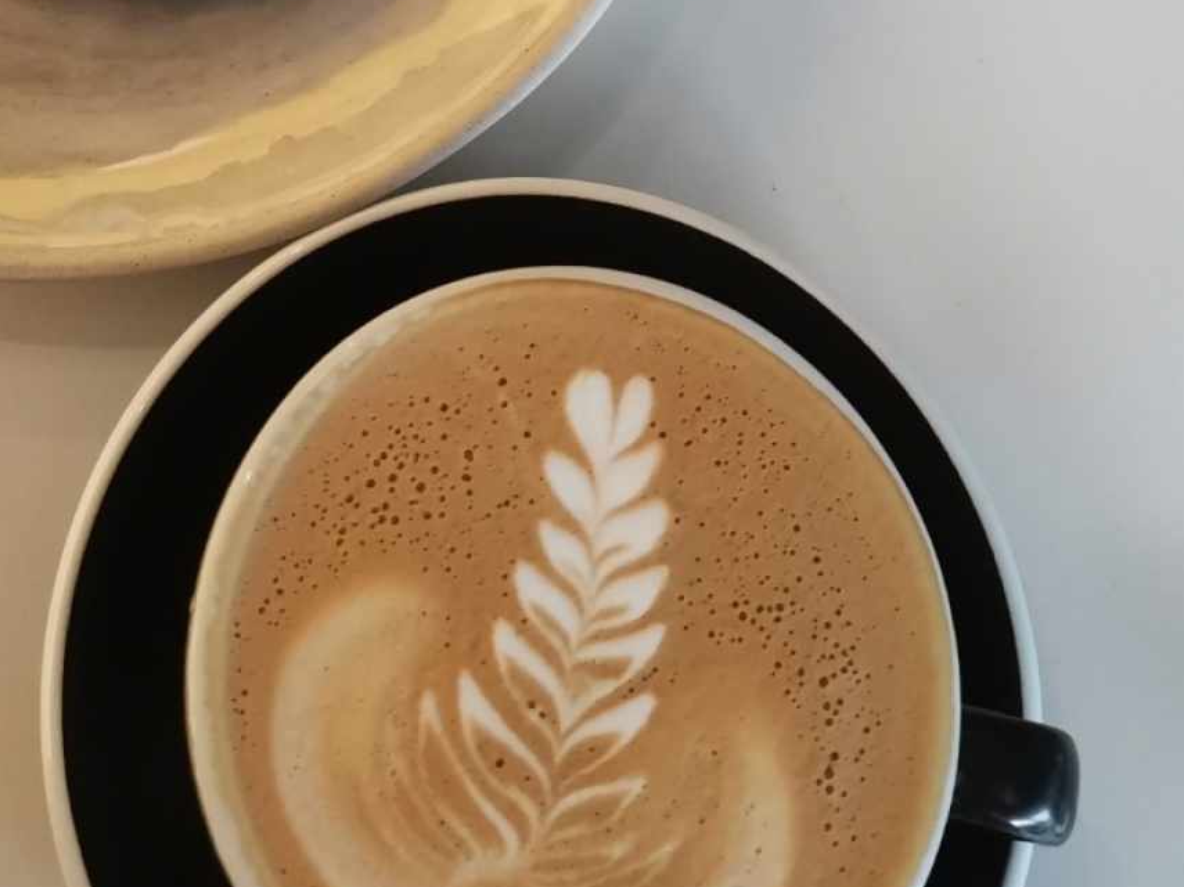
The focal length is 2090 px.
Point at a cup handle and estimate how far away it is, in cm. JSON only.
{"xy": [1017, 778], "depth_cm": 28.5}
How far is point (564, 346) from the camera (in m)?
0.287
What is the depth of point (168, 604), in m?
0.310
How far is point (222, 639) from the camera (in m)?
0.280
